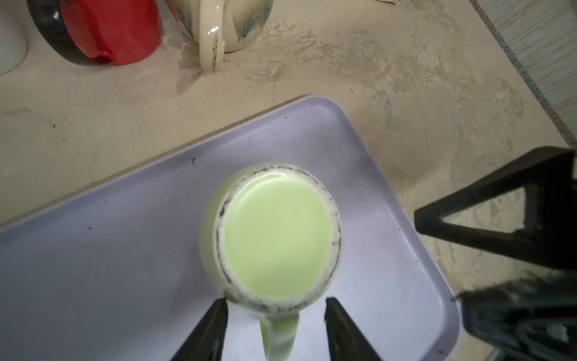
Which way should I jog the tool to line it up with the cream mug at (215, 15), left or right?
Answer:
Left.
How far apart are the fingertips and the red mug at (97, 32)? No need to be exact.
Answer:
Approx. 0.22 metres.
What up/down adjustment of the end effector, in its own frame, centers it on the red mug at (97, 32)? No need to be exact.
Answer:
Up 0.11 metres.
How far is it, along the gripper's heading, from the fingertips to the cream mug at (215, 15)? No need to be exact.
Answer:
Approx. 0.11 metres.
